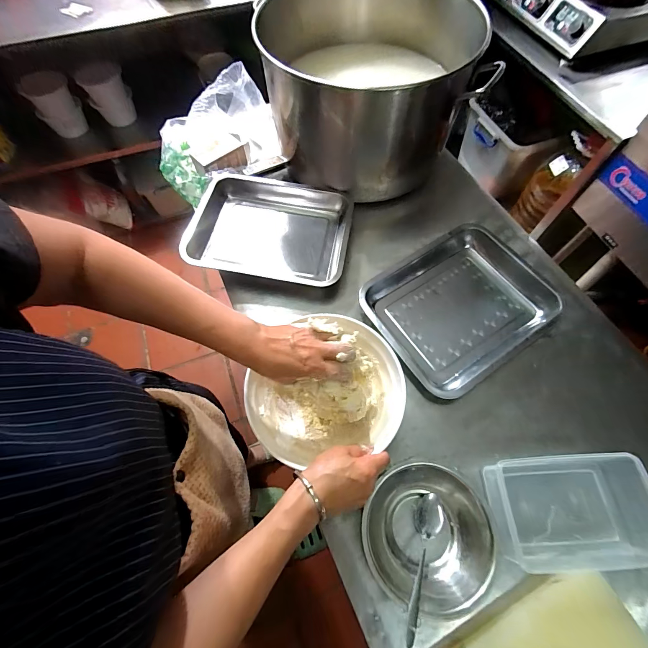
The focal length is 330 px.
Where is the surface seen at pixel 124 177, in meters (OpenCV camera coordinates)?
(-0.941, -0.690, 1.552)

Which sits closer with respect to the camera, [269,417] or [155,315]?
[155,315]

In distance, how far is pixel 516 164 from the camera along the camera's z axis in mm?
1500

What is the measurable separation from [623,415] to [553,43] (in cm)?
134.0

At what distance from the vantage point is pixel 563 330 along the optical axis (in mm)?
575

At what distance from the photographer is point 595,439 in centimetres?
48.2

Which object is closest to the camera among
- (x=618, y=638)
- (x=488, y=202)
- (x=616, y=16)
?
(x=618, y=638)

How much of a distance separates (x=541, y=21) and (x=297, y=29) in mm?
1008

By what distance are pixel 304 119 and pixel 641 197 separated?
105.8 centimetres

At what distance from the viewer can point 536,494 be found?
18.51 inches

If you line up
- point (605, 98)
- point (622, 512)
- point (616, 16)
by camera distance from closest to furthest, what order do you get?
point (622, 512) → point (616, 16) → point (605, 98)

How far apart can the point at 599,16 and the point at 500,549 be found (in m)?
1.55

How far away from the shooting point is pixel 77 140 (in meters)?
1.37

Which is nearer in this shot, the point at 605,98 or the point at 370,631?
the point at 370,631

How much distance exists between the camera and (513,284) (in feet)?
1.99

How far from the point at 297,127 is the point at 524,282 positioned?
57.5 centimetres

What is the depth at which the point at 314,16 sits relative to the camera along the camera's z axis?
72.6 centimetres

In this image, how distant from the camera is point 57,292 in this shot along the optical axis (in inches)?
12.66

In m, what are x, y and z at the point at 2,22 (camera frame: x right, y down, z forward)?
(-1.181, -1.106, 1.208)

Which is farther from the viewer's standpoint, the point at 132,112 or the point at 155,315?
the point at 132,112

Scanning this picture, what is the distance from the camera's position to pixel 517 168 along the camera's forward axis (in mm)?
1545

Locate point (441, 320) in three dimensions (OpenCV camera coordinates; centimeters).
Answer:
(21.3, -0.7, 59.6)

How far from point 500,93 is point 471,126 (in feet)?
0.64
